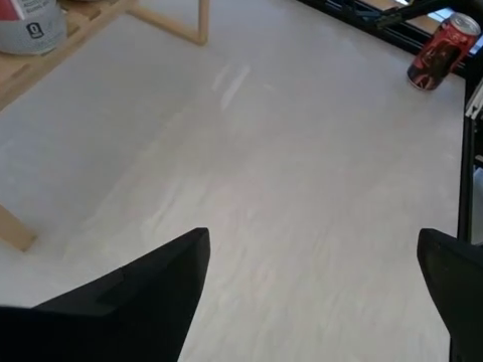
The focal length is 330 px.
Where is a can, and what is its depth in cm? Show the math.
Position in the image: (446, 49)
Opposite edges: (428, 41), (458, 63)
Size in pixels = √((458 − 428)² + (63 − 41)²) = 37 px
True size ≈ 6.3 cm
Depth = focal length × true size / size in pixels = 330 × 6.3 / 37 = 56.2 cm
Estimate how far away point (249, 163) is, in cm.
43.7
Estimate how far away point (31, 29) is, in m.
0.21
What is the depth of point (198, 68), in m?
0.50
